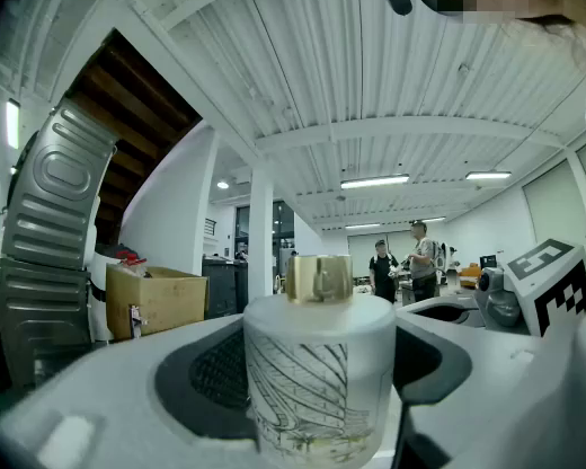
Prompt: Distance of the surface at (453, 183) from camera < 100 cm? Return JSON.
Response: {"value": false}

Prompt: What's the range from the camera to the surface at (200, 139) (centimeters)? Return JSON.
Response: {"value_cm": 168.6}

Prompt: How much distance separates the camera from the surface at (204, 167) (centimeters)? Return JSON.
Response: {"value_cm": 153.0}

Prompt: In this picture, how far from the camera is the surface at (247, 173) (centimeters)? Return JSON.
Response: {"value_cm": 657.5}

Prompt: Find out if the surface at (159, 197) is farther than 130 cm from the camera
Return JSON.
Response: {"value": true}

